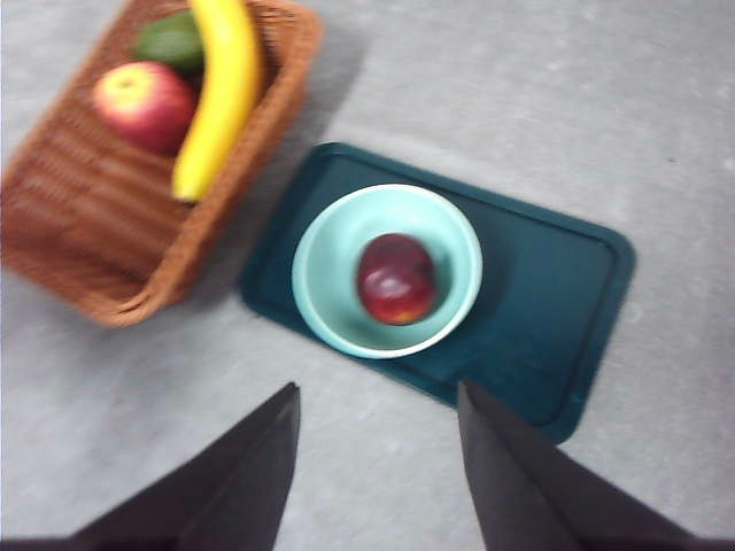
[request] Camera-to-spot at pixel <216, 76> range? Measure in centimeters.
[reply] 41.5 centimeters
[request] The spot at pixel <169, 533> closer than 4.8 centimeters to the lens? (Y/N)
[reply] N
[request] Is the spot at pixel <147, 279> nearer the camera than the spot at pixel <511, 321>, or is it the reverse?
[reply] the spot at pixel <511, 321>
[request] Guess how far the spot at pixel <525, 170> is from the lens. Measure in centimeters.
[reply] 40.8 centimeters
